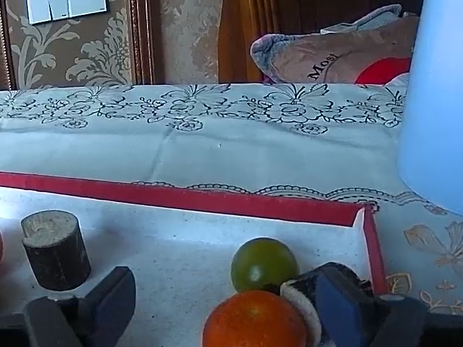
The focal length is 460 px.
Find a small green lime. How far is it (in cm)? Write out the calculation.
Position in the image: (261, 261)
Edge pixels: (230, 268), (294, 257)
Size in pixels = sqrt((294 - 230)^2 + (268 - 257)^2) = 65 px
True size: about 3.2 cm
Distance = focal length * true size / size in pixels = 460 * 3.2 / 65 = 22.6 cm
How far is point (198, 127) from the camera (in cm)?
44.5
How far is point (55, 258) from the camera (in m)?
0.226
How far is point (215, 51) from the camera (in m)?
1.238
